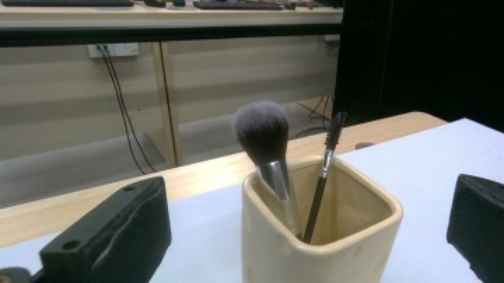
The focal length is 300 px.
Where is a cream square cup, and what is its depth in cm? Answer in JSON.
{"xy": [310, 282], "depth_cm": 16.0}
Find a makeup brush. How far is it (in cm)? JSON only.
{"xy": [261, 119], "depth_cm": 17.8}
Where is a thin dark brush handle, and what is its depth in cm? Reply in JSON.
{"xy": [321, 185], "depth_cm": 22.1}
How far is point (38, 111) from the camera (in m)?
1.095
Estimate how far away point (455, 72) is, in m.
1.085
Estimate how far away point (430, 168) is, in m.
0.433
